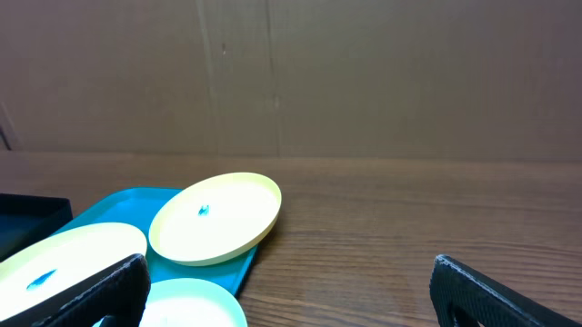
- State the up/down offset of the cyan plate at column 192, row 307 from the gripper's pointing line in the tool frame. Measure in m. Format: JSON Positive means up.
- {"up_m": -0.178}
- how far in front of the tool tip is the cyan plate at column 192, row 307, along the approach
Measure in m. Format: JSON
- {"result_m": 0.130}
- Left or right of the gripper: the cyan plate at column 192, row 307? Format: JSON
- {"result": "left"}
